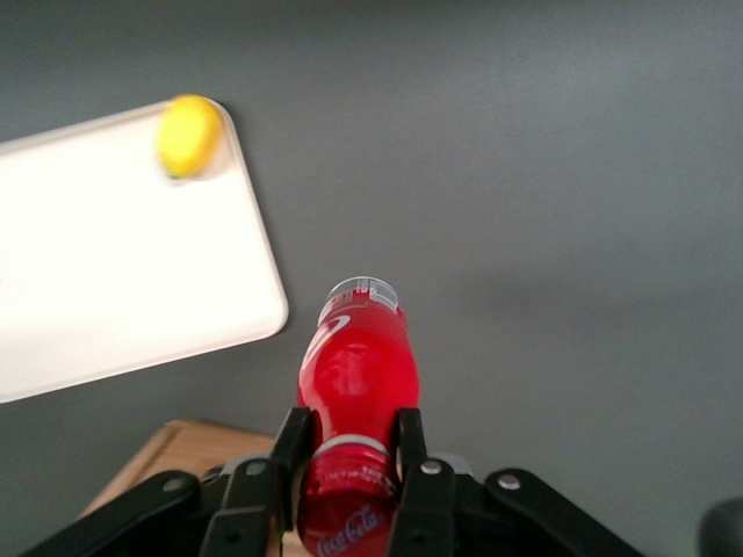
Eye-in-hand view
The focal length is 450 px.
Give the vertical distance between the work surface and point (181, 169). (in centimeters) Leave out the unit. 4.6
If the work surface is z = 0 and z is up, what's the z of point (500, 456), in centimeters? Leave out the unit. 0.0
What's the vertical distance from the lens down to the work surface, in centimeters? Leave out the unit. 49.7
